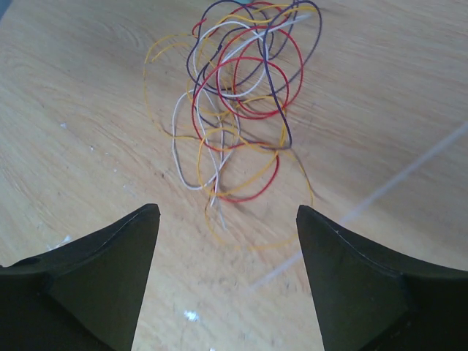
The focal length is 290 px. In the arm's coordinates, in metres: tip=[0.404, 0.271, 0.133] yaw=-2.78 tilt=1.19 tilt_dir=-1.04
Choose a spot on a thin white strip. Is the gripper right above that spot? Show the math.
Thin white strip: pixel (446, 142)
Spot straight below the gripper: (280, 230)
Error right in the picture ≈ 0.135 m
Error up in the picture ≈ 0.063 m
Picture right, in the arm's axes = (cos(yaw), sin(yaw)) = (cos(-2.78), sin(-2.78)) = (-0.935, -0.354)
Picture up, in the arm's axes = (-sin(yaw), cos(yaw)) = (0.354, -0.935)
Move = error right · picture right + error up · picture up = 0.135 · (-0.935, -0.354) + 0.063 · (0.354, -0.935) = (-0.104, -0.107) m
New position = tip + move = (0.404, 0.271) + (-0.104, -0.107) = (0.300, 0.164) m
Length of the move = √((-0.104)² + (-0.107)²) = 0.149 m
Lined up (within 0.02 m)? 0.149 ≥ 0.02, so no
